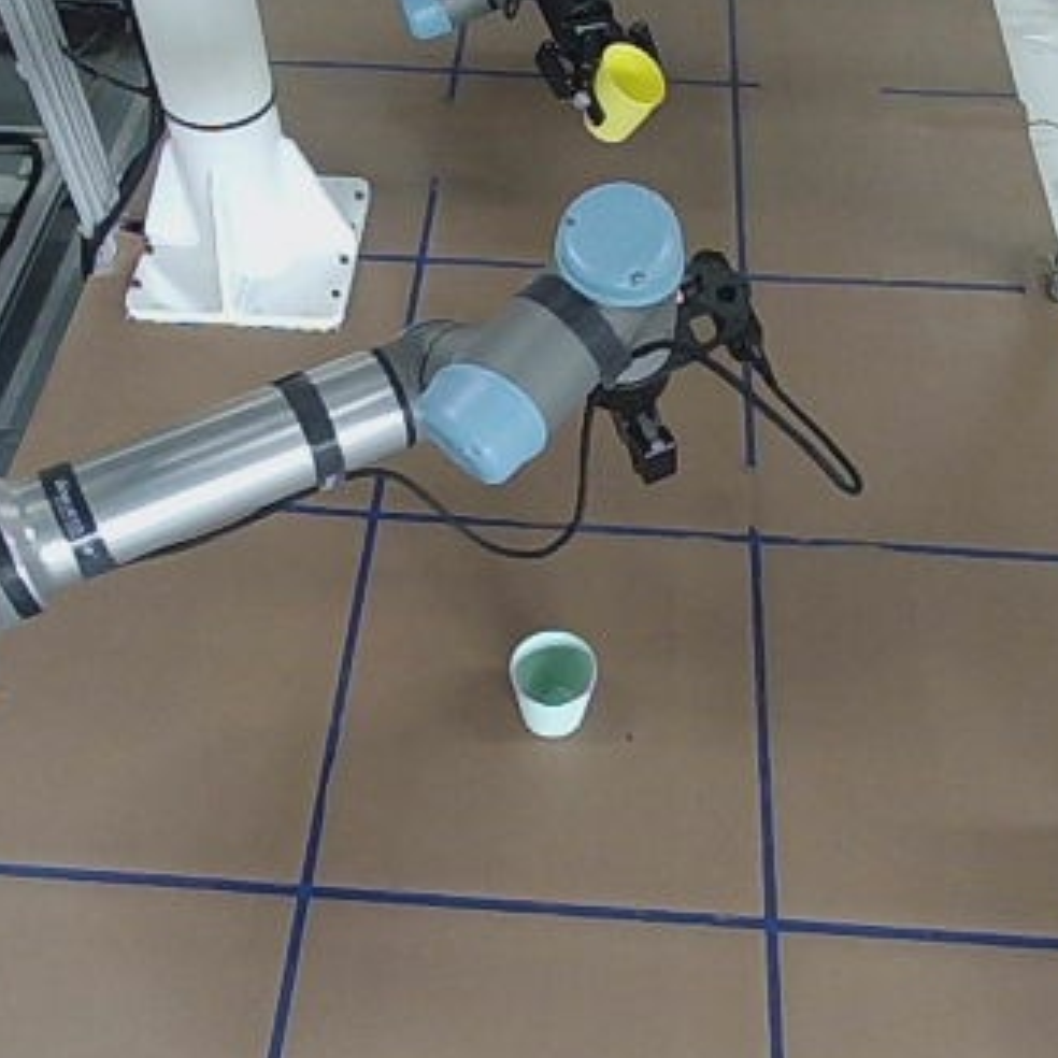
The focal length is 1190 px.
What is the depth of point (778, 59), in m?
1.727
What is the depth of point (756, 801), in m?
1.069
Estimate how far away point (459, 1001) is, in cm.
97.1
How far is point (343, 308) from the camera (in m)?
1.424
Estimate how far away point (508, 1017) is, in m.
0.962
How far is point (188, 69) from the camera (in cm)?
121.8
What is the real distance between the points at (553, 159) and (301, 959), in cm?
108.5
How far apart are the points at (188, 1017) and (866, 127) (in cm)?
138.8
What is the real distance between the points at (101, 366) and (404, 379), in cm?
69.6
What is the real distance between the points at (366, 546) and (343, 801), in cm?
28.2
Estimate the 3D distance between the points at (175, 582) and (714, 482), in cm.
57.1
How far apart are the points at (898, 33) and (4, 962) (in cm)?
168.8
